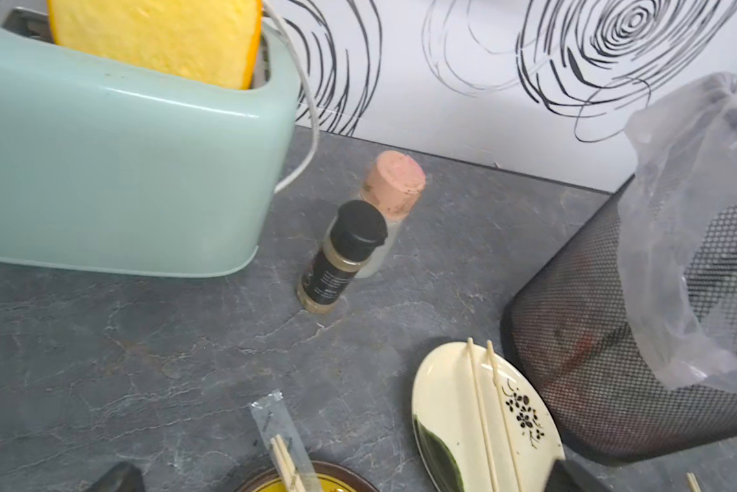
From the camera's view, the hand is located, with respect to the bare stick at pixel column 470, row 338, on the left.
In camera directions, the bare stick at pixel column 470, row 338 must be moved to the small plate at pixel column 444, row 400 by 3.3 centimeters to the left, 4.3 centimeters down and 3.4 centimeters back.
